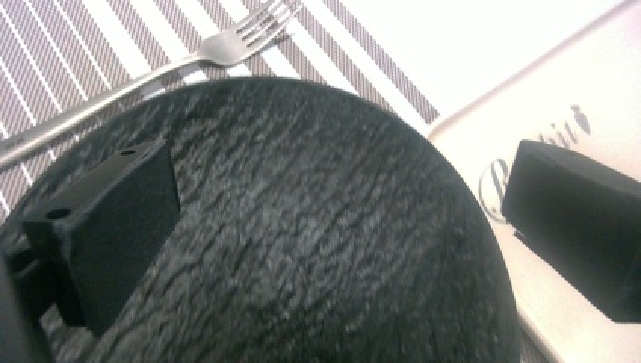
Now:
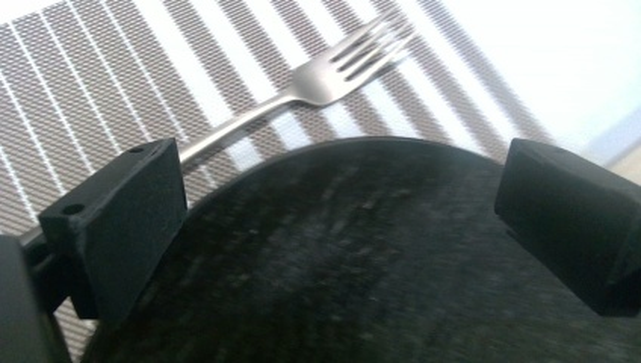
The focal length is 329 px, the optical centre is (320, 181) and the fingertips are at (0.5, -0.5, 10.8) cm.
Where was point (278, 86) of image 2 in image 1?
[191, 49]
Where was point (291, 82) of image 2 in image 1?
[201, 46]
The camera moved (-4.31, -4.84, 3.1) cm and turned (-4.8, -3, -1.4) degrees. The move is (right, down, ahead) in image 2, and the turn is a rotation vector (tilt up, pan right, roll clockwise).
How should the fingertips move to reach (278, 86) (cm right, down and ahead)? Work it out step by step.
Same point in image 1: (191, 49)
Lens distortion: small
Corrected for the turn = (191, 49) rotated by (4.8, 3, 1.4) degrees = (210, 16)
Disparity in y = 16 - 86 = -70 px
Pixels from centre = 16 - 181 = -165 px
Depth = (focal length · move down - pixels from centre · move ahead) / disparity = (329 · (-4.84) - (-165) · 3.1) / (-70) = (-1592.36 - (-511.5)) / (-70) = -1080.86 / (-70) = 15.4 cm
Right of the camera = (x - centre x) · depth / focal length = (278 - 320) · 15.4 / 329 = -2.0 cm
Down from the camera = (y - centre y) · depth / focal length = (86 - 181) · 15.4 / 329 = -4.4 cm
Offset = (right, down, depth) - fingertips = (-2.0, -4.4, 15.4) - (0.5, -0.5, 10.8) = (-2.5, -3.9, 4.6) cm
Is that point where the fingertips would close? no
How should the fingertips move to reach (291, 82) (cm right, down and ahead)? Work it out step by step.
Same point in image 1: (201, 46)
Lens distortion: small
Corrected for the turn = (201, 46) rotated by (4.8, 3, 1.4) degrees = (220, 13)
Disparity in x = 220 - 291 = -71 px
Pixels from centre = 220 - 320 = -100 px
Depth = (focal length · move right - pixels from centre · move ahead) / disparity = (329 · (-4.31) - (-100) · 3.1) / (-71) = (-1417.99 - (-310)) / (-71) = -1107.99 / (-71) = 15.6 cm
Right of the camera = (x - centre x) · depth / focal length = (291 - 320) · 15.6 / 329 = -1.4 cm
Down from the camera = (y - centre y) · depth / focal length = (82 - 181) · 15.6 / 329 = -4.7 cm
Offset = (right, down, depth) - fingertips = (-1.4, -4.7, 15.6) - (0.5, -0.5, 10.8) = (-1.9, -4.2, 4.8) cm
Is that point where the fingertips would close? no
